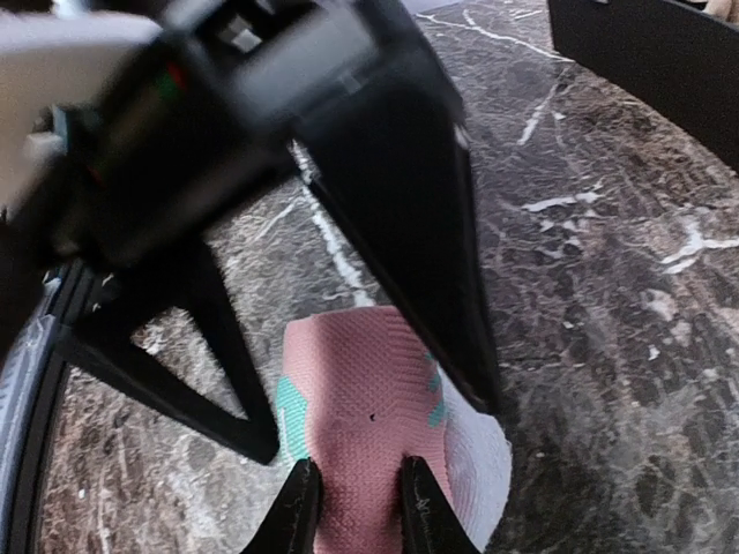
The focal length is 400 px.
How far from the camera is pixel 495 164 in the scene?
8.00 inches

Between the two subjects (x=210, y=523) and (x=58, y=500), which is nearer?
(x=210, y=523)

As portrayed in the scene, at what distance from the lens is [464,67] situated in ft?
0.956

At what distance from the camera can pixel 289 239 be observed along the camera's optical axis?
22.0cm

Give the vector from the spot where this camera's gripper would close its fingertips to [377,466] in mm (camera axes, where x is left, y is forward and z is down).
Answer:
(-4, -11, -9)

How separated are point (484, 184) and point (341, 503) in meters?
0.171

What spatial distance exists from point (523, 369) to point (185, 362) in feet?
0.522

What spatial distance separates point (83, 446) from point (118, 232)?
188mm

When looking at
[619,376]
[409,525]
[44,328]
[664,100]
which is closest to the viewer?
[409,525]

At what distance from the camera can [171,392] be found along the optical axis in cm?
9.8

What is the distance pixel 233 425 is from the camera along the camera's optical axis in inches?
4.35

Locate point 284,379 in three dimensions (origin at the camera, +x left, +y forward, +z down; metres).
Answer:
(0.021, 0.107, 0.028)

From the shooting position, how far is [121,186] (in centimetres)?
6.1

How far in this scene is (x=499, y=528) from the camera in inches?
3.96

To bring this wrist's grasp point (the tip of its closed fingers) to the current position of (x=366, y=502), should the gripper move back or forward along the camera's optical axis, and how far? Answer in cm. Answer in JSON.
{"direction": "back", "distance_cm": 2.1}

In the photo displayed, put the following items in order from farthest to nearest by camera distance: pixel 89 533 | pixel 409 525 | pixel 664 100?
pixel 664 100, pixel 89 533, pixel 409 525

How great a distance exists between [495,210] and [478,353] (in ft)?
0.411

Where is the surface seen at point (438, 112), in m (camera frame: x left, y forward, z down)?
(-0.011, 0.050, -0.023)

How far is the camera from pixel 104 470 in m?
0.160

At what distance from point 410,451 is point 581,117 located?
0.734 ft

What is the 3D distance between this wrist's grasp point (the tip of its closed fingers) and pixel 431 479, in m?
0.024

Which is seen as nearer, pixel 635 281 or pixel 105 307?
pixel 105 307

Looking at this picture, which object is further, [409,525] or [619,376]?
[619,376]

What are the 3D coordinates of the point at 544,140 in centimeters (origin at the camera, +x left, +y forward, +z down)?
(-10.8, 20.3, -8.0)

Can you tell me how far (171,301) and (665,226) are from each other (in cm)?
20.0

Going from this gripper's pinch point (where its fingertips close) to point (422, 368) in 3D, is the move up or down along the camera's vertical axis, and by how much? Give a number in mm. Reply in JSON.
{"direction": "up", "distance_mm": 28}

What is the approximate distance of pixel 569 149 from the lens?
191 millimetres
